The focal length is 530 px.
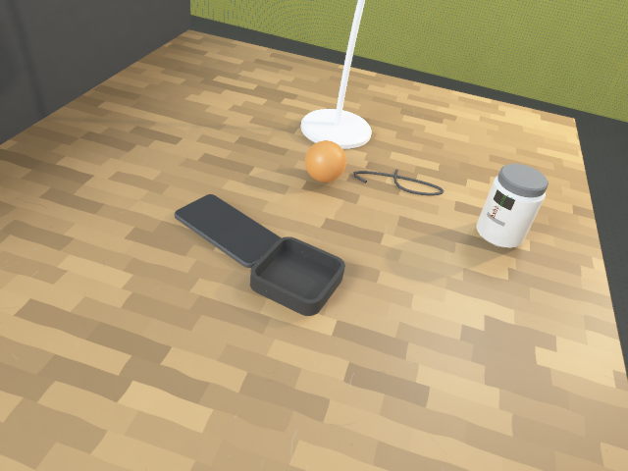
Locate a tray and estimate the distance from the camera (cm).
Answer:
(297, 276), 68.3 cm

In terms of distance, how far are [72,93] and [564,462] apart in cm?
95.5

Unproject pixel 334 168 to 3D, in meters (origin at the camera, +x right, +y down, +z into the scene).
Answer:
(0.031, -0.105, 0.822)

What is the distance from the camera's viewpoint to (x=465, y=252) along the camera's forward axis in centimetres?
76.5

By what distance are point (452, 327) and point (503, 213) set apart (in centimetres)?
19.8

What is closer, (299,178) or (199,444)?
(199,444)

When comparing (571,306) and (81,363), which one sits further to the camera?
(571,306)

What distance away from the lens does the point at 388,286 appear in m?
0.692

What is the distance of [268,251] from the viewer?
683 mm

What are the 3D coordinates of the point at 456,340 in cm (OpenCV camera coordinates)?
(17.1, 12.6, 63.3)

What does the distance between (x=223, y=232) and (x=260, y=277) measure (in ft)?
0.315

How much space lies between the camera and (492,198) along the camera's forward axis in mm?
757

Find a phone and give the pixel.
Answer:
(228, 229)

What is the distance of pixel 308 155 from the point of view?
0.832 m

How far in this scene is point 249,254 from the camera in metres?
0.696

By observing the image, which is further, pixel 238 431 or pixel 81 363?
pixel 81 363

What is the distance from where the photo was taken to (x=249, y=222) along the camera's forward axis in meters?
0.748

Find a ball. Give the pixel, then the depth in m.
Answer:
(325, 161), 0.816 m

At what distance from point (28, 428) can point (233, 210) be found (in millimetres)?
378

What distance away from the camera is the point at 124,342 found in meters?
0.575
